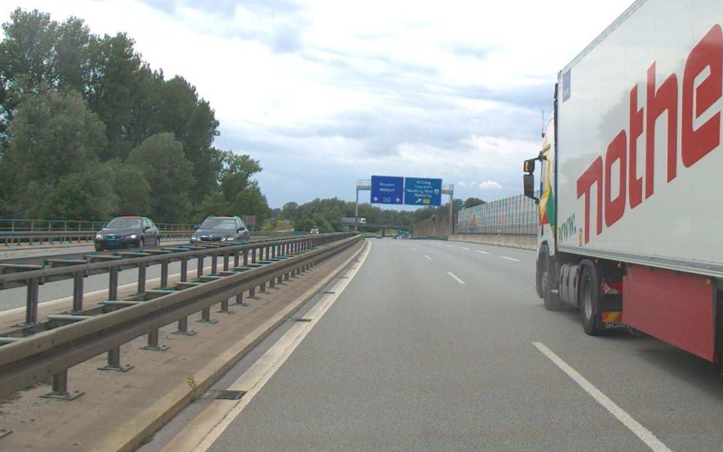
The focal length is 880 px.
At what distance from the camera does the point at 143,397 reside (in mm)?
7492

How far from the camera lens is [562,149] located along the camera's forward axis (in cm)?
1506

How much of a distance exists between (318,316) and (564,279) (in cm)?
428

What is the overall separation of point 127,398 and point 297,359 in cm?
325

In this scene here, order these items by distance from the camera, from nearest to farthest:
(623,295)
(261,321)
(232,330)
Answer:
(623,295) < (232,330) < (261,321)

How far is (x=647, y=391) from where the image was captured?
8.22m

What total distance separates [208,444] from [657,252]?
5114 mm

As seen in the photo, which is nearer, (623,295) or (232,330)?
(623,295)

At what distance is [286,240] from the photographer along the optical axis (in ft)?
103

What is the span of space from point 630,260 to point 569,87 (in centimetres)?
484

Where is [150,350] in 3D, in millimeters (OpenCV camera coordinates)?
(-2280, 1282, 9688)

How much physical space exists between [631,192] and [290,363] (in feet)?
14.5

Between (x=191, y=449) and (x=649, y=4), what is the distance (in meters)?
6.50

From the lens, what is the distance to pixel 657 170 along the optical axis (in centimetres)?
901

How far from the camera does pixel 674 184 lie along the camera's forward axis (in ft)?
27.6

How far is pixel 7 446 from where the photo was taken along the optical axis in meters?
5.78

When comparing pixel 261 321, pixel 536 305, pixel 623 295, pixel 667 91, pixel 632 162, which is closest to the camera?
pixel 667 91

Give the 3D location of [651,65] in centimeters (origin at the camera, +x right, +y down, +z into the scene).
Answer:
(311, -165, 924)

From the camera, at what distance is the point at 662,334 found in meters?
9.11

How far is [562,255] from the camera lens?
14.7 metres

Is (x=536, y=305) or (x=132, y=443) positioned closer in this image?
(x=132, y=443)

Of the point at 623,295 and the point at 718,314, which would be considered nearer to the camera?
the point at 718,314

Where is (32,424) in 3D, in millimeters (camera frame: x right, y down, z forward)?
(-2330, 1342, 6414)
